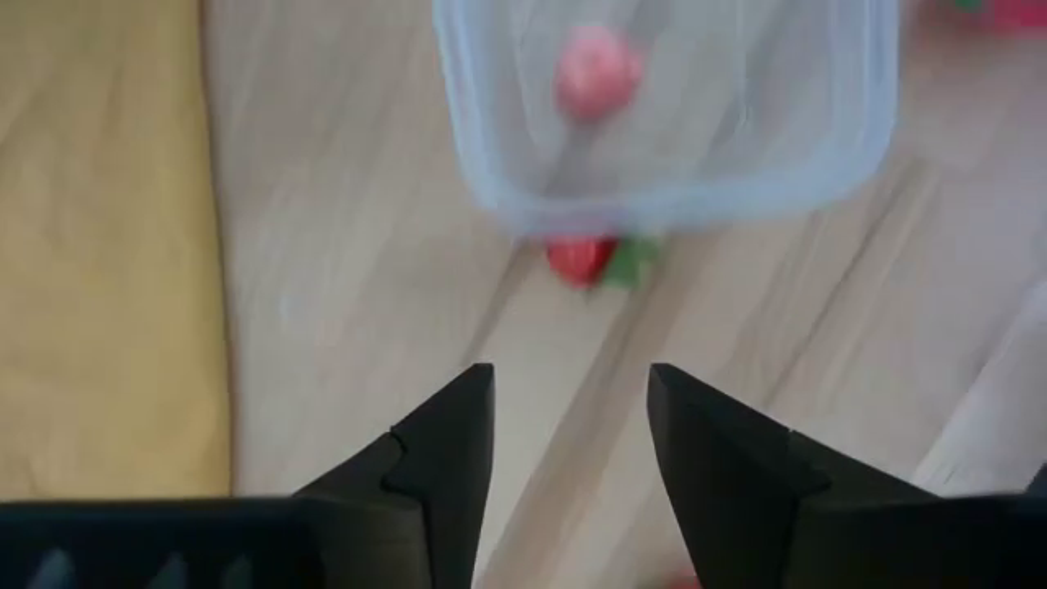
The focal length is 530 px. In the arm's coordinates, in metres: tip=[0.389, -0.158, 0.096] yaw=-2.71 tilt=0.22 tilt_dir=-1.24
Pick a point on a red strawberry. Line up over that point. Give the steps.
Red strawberry: at (579, 254)
Where the gripper would land: (549, 316)
Error right in the picture ≈ 0.010 m
Error up in the picture ≈ 0.025 m
Picture right, in the arm's axes = (cos(yaw), sin(yaw)) = (cos(-2.71), sin(-2.71)) = (-0.908, -0.418)
Picture up, in the arm's axes = (-sin(yaw), cos(yaw)) = (0.418, -0.908)
Move = error right * picture right + error up * picture up = 0.010 * (-0.908, -0.418) + 0.025 * (0.418, -0.908) = (0.001, -0.027) m
Goal = tip + move = (0.389, -0.158) + (0.001, -0.027) = (0.390, -0.185) m
Distance to move = sqrt(0.001^2 + (-0.027)^2) = 0.027 m
Lined up before moving (within 0.02 m)? 0.027 >= 0.02, so no
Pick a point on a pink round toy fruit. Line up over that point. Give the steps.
Pink round toy fruit: at (601, 64)
Where the gripper would land: (549, 316)
Error right in the picture ≈ 0.019 m
Error up in the picture ≈ 0.094 m
Picture right, in the arm's axes = (cos(yaw), sin(yaw)) = (cos(-2.71), sin(-2.71)) = (-0.908, -0.418)
Picture up, in the arm's axes = (-sin(yaw), cos(yaw)) = (0.418, -0.908)
Move = error right * picture right + error up * picture up = 0.019 * (-0.908, -0.418) + 0.094 * (0.418, -0.908) = (0.022, -0.093) m
Goal = tip + move = (0.389, -0.158) + (0.022, -0.093) = (0.411, -0.251) m
Distance to move = sqrt(0.022^2 + (-0.093)^2) = 0.096 m
Lined up before moving (within 0.02 m)? 0.096 >= 0.02, so no
